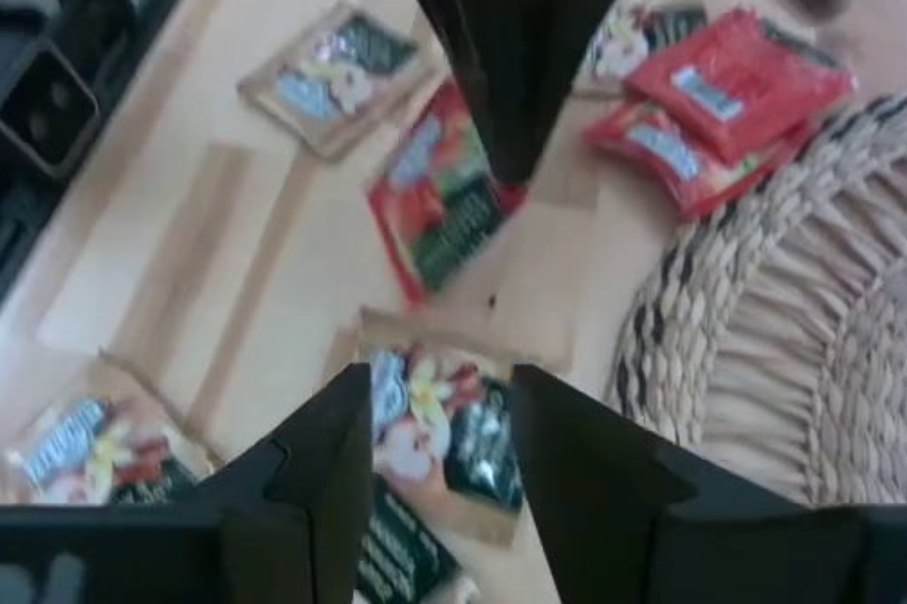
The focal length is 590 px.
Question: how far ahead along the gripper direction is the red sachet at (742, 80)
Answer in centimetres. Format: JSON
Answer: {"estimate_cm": 16.9}

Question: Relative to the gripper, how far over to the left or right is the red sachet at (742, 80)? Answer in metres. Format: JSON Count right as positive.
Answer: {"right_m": 0.142}

